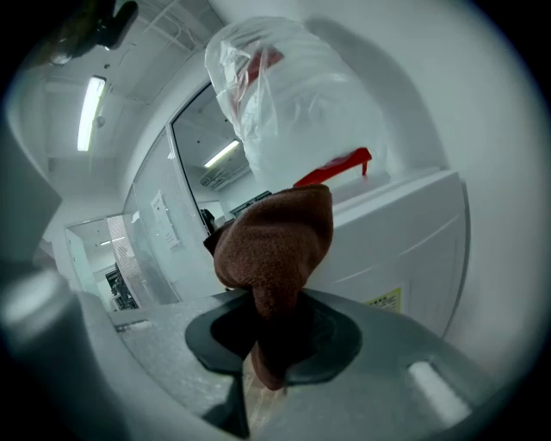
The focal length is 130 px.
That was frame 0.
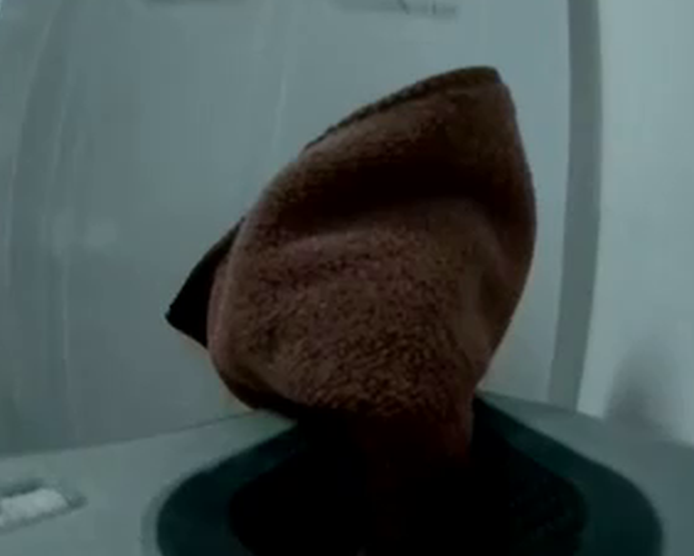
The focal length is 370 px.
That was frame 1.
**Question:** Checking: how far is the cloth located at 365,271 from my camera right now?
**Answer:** Estimated at 7.9 centimeters.

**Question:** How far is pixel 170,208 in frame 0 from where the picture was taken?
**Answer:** 119.6 centimeters or so.

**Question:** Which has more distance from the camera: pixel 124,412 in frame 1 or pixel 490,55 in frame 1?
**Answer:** The farther one is pixel 124,412 in frame 1.

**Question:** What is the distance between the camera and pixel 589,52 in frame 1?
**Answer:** That's 9.8 centimeters.

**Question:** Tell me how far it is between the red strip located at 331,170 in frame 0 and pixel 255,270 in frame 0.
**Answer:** Around 12.5 centimeters, point to point.

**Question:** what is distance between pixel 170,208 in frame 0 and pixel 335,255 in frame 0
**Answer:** I get 165.3 centimeters.

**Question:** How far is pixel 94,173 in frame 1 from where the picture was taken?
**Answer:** Somewhere near 12.5 centimeters.

